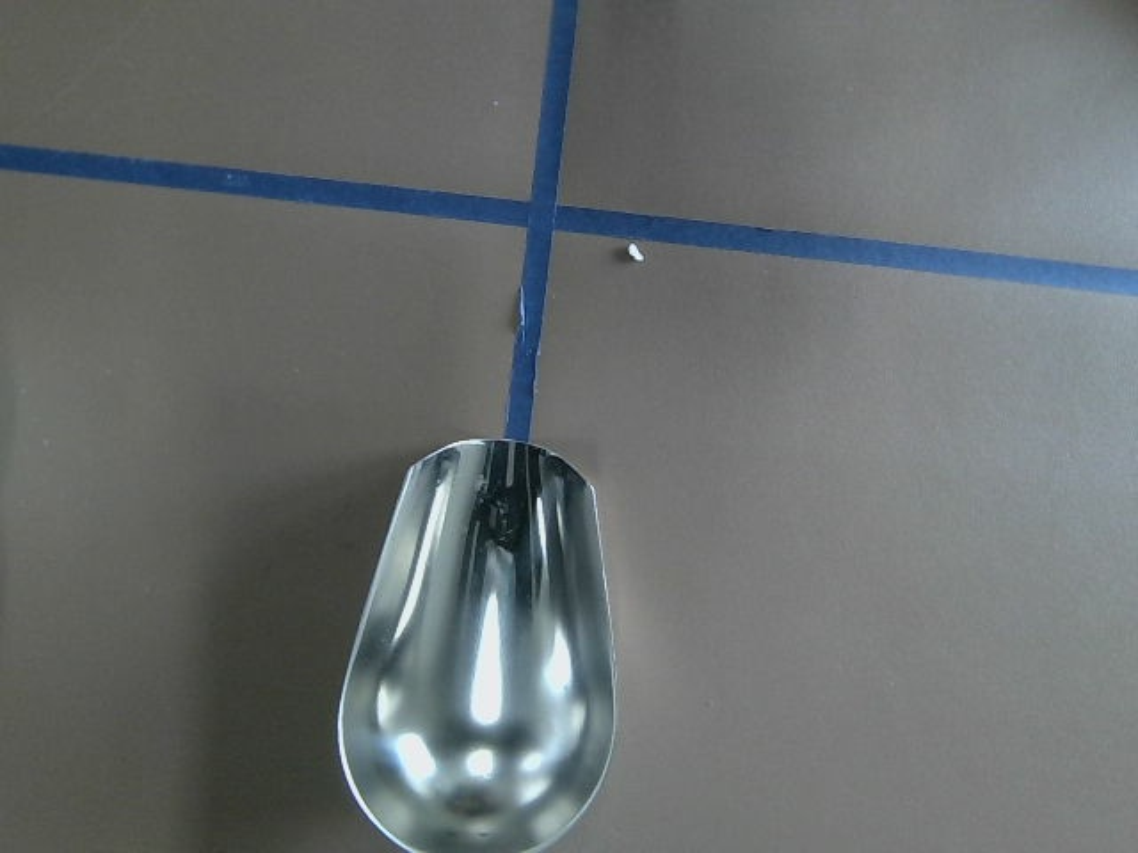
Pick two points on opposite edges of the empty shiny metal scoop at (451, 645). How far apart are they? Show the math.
Actual size ≈ 9.6 cm
Edge pixels: (354, 645), (612, 645)
Size in pixels = 612 - 354 = 258 px
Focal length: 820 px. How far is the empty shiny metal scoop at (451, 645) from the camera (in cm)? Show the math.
Depth = focal length · actual size / size in pixels = 820 · 9.6 / 258 = 30.5 cm
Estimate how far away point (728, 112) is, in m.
0.32
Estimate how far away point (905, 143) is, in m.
0.32
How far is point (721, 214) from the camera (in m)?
0.32
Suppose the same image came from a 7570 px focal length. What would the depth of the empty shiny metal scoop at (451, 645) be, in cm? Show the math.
Depth = focal length · actual size / size in pixels = 7570 · 9.6 / 258 = 281.7 cm
